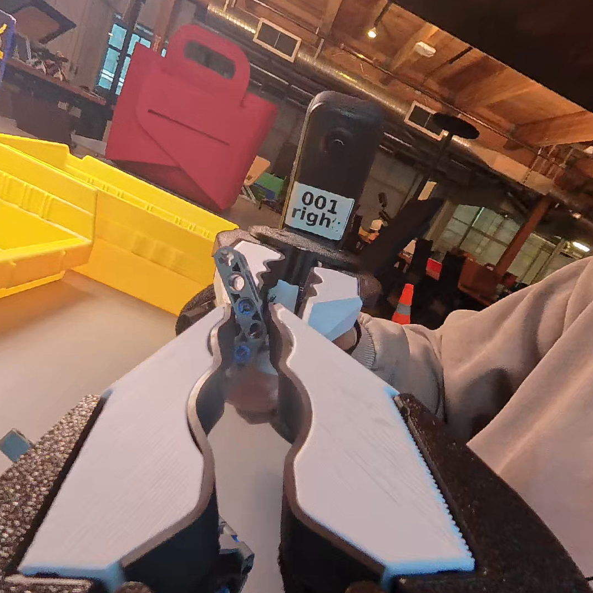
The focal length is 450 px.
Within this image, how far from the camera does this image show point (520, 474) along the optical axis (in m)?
0.281

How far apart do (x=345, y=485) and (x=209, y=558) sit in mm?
26

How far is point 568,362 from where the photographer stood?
0.325 meters

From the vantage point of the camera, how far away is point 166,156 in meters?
1.033

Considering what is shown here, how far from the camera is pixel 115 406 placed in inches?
3.45

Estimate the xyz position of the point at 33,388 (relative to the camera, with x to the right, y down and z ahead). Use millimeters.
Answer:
(-179, 63, 284)

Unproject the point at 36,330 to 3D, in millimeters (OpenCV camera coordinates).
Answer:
(-216, 29, 354)

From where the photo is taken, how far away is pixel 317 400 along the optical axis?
0.307 ft

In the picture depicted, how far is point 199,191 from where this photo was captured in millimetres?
1061

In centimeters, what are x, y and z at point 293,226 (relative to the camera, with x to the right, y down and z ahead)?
(-0.3, -4.4, 30.6)

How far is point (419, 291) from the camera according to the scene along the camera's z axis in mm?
4142

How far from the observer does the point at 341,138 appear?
0.273 metres

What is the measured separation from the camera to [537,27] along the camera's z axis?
3.885 m
